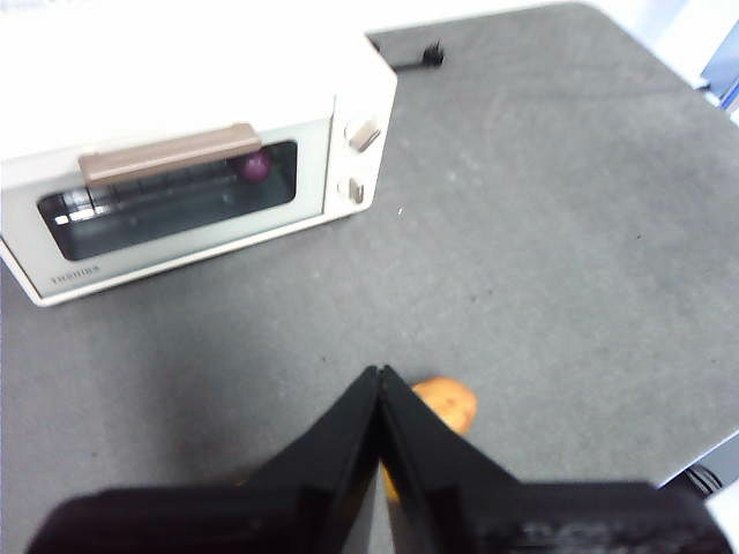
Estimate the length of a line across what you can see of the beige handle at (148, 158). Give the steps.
Actual span ≈ 13.3 cm
Opposite edges: (83, 172), (258, 136)
Span in the image = √((258 − 83)² + (172 − 136)²) = 179 px
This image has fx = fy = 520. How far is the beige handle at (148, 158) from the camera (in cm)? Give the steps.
Depth = focal length × actual span ÷ span in the image = 520 × 13.3 ÷ 179 = 38.6 cm
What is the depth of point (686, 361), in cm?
60.3
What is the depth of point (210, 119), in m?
0.428
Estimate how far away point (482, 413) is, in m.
0.533
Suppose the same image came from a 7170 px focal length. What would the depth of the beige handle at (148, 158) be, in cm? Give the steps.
Depth = focal length × actual span ÷ span in the image = 7170 × 13.3 ÷ 179 = 532.7 cm
